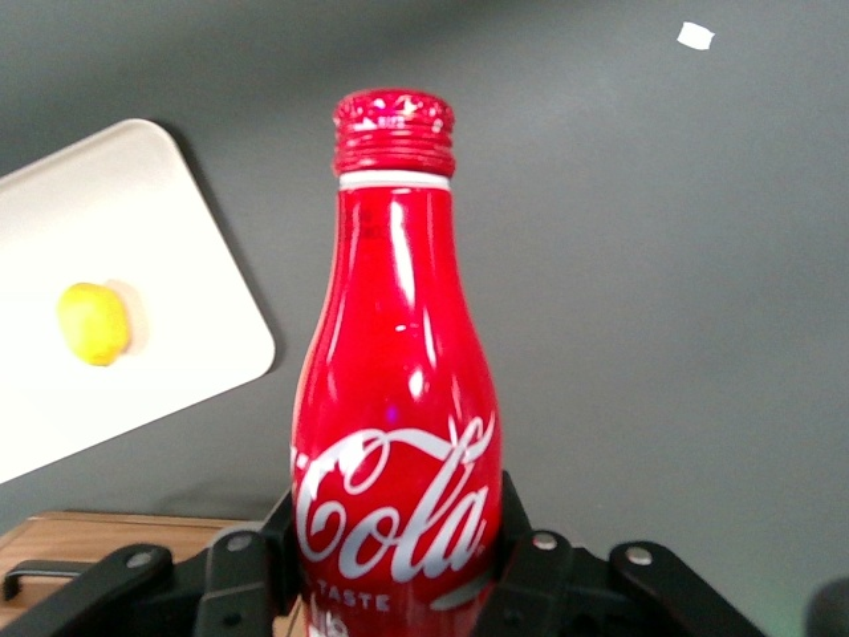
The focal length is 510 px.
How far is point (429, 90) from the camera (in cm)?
47.0
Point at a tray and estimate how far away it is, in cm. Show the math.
Location: (159, 264)
Opposite edges: (35, 162), (143, 424)
Apparent span = √((143 - 35)² + (424 - 162)²) = 283 px
Actual span ≈ 27.7 cm
Depth = focal length × actual span / apparent span = 510 × 27.7 / 283 = 49.9 cm
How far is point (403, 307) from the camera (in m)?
0.107
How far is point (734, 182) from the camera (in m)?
0.486
